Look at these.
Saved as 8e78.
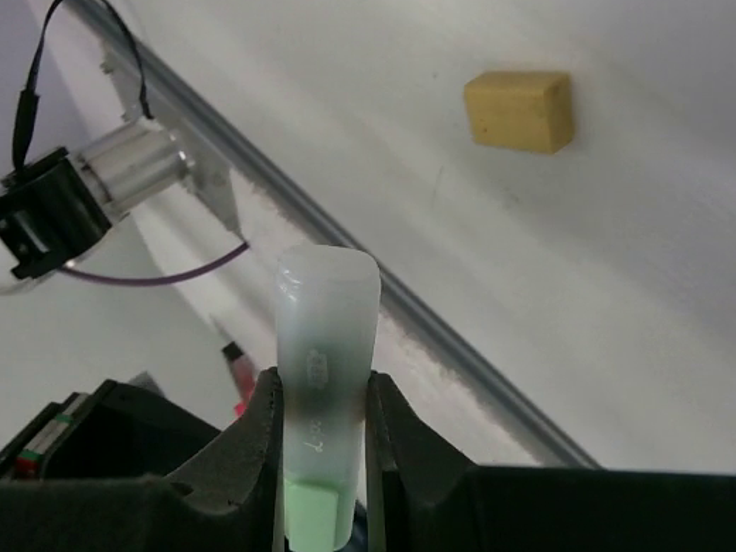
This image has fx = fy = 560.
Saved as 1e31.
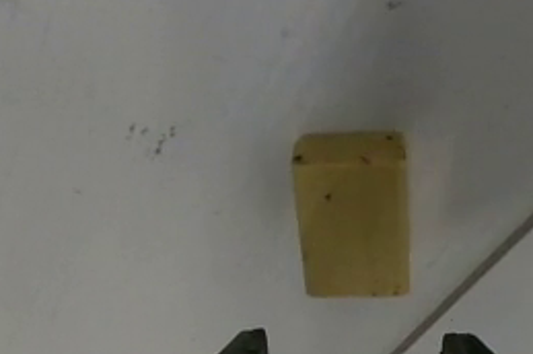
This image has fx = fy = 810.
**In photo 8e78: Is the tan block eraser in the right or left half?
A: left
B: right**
B

